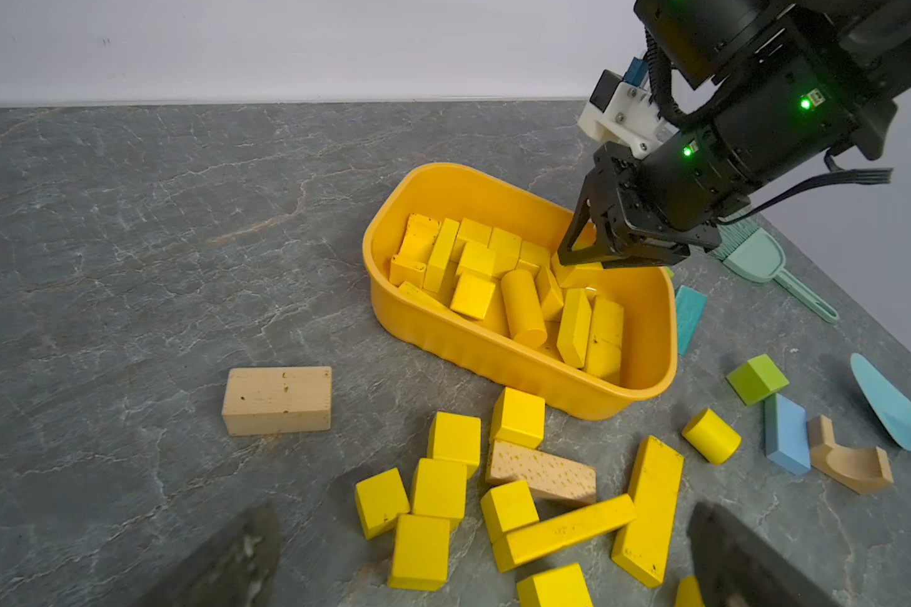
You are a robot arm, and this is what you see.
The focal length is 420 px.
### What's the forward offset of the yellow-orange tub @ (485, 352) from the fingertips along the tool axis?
0.183 meters more.

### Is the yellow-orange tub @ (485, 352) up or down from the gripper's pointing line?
Go down.

